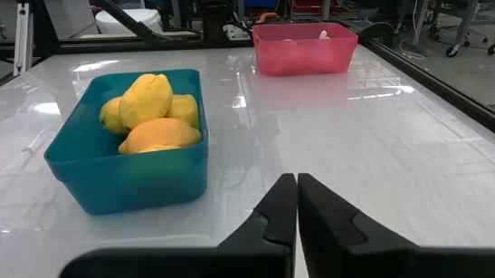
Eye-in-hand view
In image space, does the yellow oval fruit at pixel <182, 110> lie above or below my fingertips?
Above
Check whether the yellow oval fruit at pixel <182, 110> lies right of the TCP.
No
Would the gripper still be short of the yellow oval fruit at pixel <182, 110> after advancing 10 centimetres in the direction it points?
Yes
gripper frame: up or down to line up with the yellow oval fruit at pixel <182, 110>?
Down
